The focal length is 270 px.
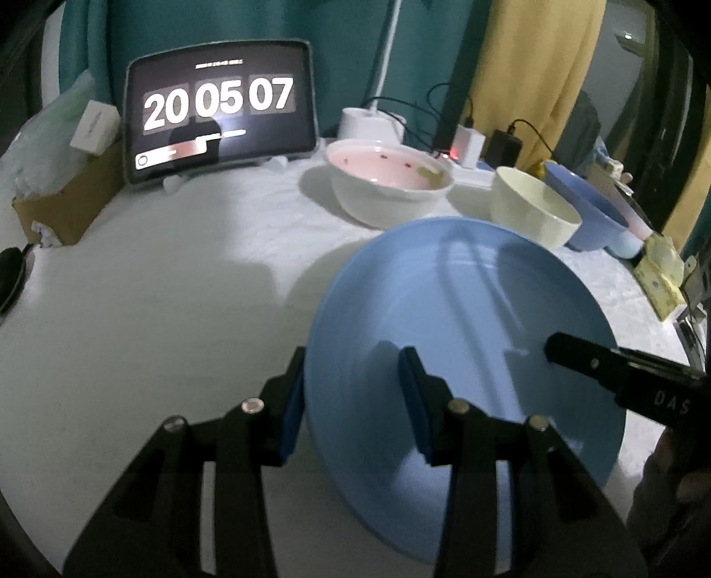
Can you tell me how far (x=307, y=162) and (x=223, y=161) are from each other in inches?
4.21

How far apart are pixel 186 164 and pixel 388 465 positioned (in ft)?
1.077

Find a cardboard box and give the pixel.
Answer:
[66,200]

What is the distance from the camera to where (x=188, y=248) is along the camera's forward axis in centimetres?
19.0

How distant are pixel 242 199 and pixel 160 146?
0.132 m

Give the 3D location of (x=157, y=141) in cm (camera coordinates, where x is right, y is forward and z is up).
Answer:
(-22.1, 21.4, 16.5)

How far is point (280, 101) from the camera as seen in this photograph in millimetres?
270

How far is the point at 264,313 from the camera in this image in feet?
0.535

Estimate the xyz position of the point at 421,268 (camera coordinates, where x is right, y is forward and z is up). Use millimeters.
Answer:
(41, 161, 11)

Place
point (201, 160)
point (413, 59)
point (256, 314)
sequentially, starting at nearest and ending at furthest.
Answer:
point (256, 314) → point (201, 160) → point (413, 59)

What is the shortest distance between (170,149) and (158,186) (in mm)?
48

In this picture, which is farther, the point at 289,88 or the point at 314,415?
the point at 289,88

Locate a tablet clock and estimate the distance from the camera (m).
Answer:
(220,111), 0.241 m

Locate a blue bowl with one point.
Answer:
(591, 213)

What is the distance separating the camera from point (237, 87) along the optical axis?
0.783ft

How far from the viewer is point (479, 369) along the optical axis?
0.129 meters

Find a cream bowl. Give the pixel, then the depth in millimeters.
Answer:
(533, 211), 210 millimeters

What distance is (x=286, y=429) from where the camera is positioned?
74 millimetres

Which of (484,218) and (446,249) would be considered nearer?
(446,249)

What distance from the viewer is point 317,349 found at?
0.346 feet

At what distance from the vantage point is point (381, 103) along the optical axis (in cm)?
33.1

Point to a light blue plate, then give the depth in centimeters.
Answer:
[462, 320], 14.6 centimeters
